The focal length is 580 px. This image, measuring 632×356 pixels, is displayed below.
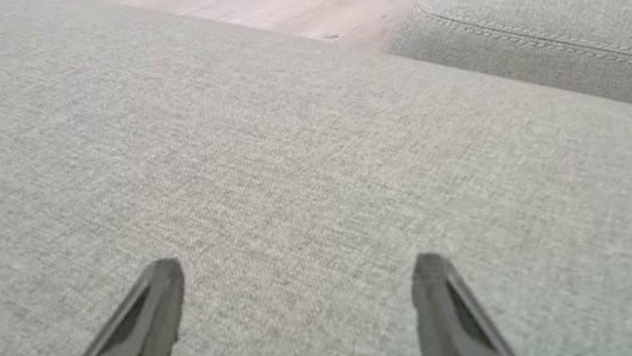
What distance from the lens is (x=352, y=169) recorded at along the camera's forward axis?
6.76 inches

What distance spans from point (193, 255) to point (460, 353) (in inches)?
2.92

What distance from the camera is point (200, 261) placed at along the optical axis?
134 mm

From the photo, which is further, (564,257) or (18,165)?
(18,165)

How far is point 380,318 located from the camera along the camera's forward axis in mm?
120

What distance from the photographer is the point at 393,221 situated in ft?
0.49

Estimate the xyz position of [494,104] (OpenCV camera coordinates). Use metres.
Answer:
(0.068, -0.028, 0.228)

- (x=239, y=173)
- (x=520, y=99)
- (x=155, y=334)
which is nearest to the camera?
(x=155, y=334)

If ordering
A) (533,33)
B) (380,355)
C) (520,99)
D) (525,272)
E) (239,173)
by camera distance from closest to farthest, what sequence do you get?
(380,355), (525,272), (239,173), (520,99), (533,33)

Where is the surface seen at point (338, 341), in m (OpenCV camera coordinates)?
(0.004, 0.033, 0.114)

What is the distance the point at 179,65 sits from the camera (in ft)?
0.82

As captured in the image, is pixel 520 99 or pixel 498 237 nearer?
pixel 498 237

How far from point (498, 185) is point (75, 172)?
4.82 inches

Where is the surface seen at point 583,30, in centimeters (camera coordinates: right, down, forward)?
(18.7, -10.3, 42.3)

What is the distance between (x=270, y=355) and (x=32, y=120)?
0.14m

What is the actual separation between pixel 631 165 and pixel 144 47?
20.7cm

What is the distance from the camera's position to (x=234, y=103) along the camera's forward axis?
0.21 meters

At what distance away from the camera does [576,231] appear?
147 millimetres

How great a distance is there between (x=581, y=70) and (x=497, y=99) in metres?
0.22

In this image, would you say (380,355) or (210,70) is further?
(210,70)

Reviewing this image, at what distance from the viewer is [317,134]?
0.629 ft

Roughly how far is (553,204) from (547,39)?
306 millimetres

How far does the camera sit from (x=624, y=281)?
0.13 m
